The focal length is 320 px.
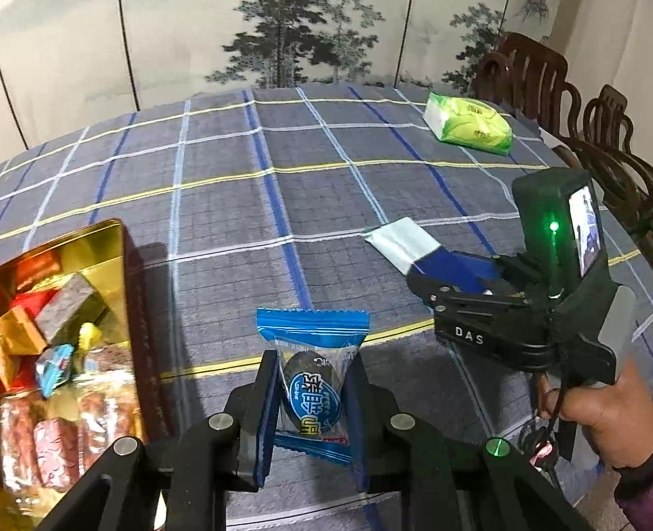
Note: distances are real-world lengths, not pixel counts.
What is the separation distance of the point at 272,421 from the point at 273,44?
3.594ft

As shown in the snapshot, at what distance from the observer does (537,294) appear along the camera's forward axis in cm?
14.6

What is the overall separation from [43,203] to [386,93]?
0.626 m

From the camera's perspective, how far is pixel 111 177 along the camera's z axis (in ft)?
1.101

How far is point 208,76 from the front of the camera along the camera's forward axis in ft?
2.846

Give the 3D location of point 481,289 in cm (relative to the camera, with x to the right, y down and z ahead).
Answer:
(13.1, 1.9, 24.6)

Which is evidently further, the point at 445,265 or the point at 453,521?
the point at 445,265

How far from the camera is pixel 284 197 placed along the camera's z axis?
325mm

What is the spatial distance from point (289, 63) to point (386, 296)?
0.983m

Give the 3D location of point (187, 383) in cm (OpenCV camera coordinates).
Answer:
(-9.6, 8.2, 19.6)

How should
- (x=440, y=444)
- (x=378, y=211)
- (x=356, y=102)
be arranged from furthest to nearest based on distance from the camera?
1. (x=356, y=102)
2. (x=378, y=211)
3. (x=440, y=444)

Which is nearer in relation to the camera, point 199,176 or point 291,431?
point 291,431

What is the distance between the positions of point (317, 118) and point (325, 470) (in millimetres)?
455

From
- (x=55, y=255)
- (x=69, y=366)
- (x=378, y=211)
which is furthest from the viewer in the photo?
(x=378, y=211)

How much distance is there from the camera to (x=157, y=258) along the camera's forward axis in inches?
10.29

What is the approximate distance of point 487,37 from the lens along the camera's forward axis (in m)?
1.023

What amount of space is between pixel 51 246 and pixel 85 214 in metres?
0.104

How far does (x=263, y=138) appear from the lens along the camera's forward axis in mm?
399

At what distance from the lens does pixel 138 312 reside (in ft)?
0.638

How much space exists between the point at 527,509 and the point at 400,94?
0.681m

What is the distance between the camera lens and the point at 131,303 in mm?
186

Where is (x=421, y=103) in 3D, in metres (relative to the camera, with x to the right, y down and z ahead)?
(0.190, -0.321, 0.557)

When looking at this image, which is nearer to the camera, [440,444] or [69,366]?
[440,444]
